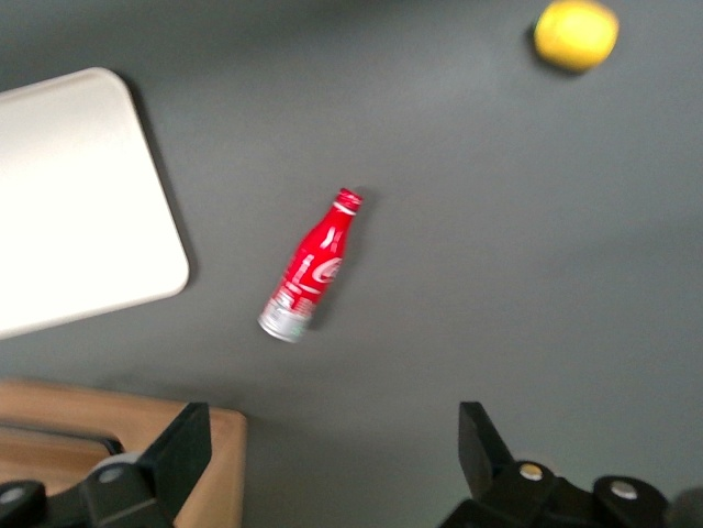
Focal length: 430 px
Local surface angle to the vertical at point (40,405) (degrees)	1
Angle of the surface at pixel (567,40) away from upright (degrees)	42
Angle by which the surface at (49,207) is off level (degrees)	0
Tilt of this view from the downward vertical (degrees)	13
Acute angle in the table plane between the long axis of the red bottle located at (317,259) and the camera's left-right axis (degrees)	60
